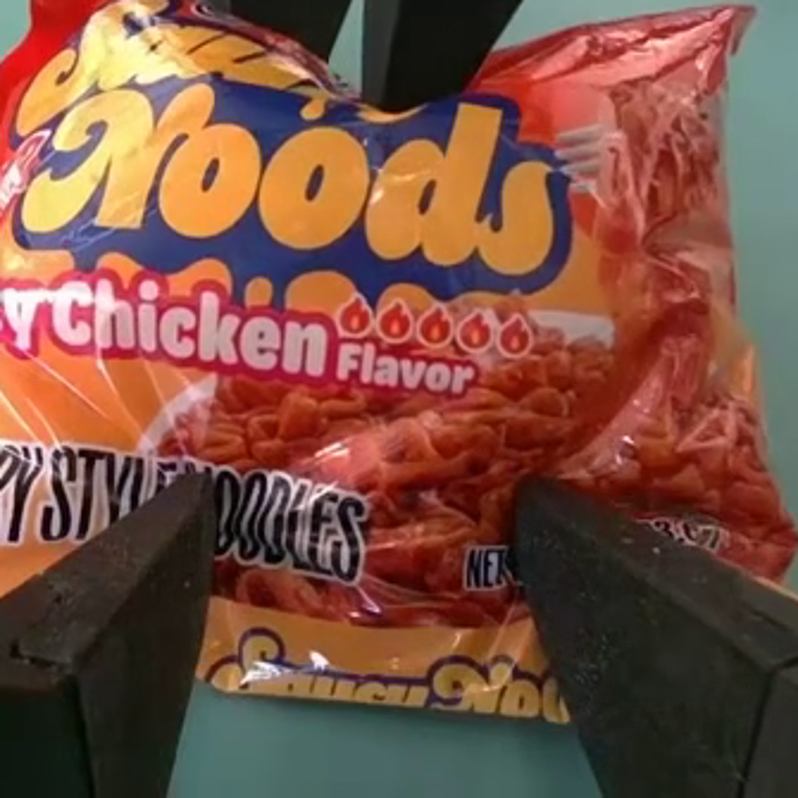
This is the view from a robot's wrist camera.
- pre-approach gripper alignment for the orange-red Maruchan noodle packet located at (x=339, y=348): 0.5 centimeters to the left, then 2.4 centimeters up
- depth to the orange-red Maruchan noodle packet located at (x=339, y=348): 10.1 centimeters
